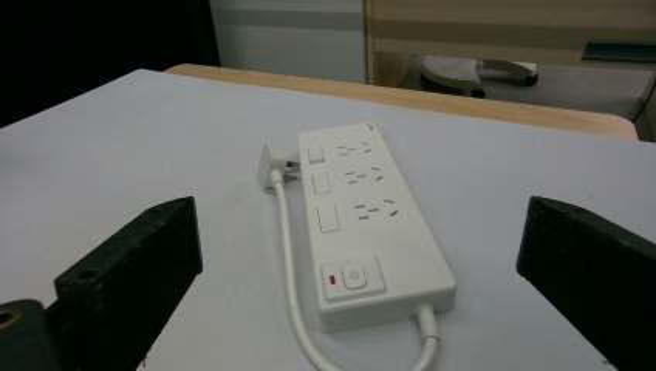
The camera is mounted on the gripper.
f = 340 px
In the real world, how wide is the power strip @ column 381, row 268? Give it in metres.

0.084

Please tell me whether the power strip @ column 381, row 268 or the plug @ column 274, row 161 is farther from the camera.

plug

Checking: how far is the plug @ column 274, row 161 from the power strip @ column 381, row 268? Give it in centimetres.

14.6

